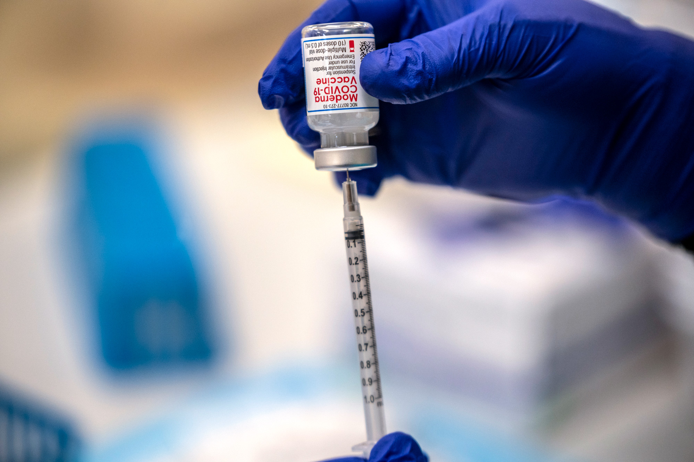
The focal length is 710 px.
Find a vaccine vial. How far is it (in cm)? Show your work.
Position in the image: (338, 94)
Opposite edges: (333, 23), (345, 169)
Span in the image = √((345 − 333)² + (169 − 23)²) = 146 px
Physical span ≈ 4.7 cm
Distance from the camera = focal length × physical span ÷ span in the image = 710 × 4.7 ÷ 146 = 22.9 cm
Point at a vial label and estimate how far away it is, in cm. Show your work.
Position in the image: (336, 73)
Opposite edges: (334, 35), (338, 111)
Span in the image = √((338 − 334)² + (111 − 35)²) = 76 px
Physical span ≈ 2.4 cm
Distance from the camera = focal length × physical span ÷ span in the image = 710 × 2.4 ÷ 76 = 22.4 cm
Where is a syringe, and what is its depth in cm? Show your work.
Position in the image: (363, 318)
Opposite edges: (348, 173), (367, 458)
Span in the image = √((367 − 348)² + (458 − 173)²) = 286 px
Physical span ≈ 10.1 cm
Distance from the camera = focal length × physical span ÷ span in the image = 710 × 10.1 ÷ 286 = 25.1 cm
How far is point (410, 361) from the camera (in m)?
0.365
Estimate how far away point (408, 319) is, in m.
0.371
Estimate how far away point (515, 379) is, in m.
0.325
